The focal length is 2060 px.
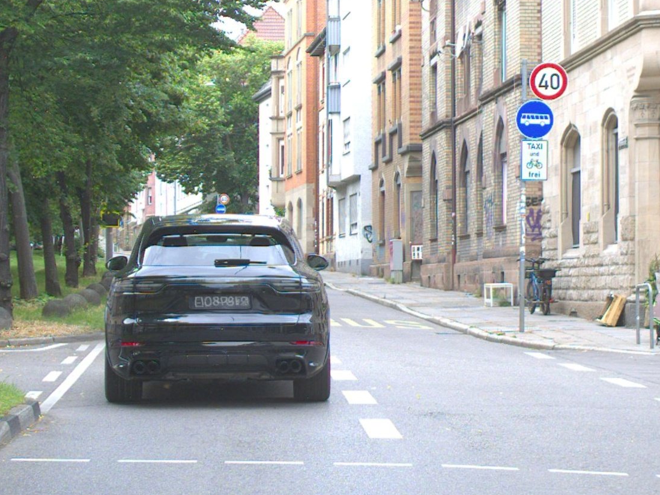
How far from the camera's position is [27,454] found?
45.2 ft

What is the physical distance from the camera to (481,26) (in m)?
54.8

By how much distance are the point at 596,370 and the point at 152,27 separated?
933 cm

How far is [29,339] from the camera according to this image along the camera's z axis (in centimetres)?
2806

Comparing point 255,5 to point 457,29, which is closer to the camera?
point 255,5

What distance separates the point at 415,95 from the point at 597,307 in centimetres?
3103

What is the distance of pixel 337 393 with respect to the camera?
17.6 m

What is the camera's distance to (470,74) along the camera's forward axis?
5662 cm

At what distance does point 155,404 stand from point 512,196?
103 feet

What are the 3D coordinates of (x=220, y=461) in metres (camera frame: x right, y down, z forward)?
(-0.72, 1.40, 13.57)

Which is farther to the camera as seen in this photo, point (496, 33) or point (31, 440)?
point (496, 33)

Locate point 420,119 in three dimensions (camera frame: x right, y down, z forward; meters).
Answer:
(2.91, -4.06, 66.03)

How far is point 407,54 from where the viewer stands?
69907 mm

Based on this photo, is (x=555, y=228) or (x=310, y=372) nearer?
(x=310, y=372)

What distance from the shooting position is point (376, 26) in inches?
3079

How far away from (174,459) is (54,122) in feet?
81.3

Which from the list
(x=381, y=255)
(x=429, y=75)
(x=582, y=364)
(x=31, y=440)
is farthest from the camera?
(x=381, y=255)

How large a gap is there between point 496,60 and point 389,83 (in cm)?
2543

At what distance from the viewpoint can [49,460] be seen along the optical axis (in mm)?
13317

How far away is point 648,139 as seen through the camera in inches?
1323

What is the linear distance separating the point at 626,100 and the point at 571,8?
5648 millimetres

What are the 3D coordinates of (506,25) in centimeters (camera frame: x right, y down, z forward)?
(421, -526, 4913)

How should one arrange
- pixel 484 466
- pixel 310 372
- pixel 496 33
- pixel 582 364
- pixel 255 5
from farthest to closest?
pixel 496 33
pixel 255 5
pixel 582 364
pixel 310 372
pixel 484 466
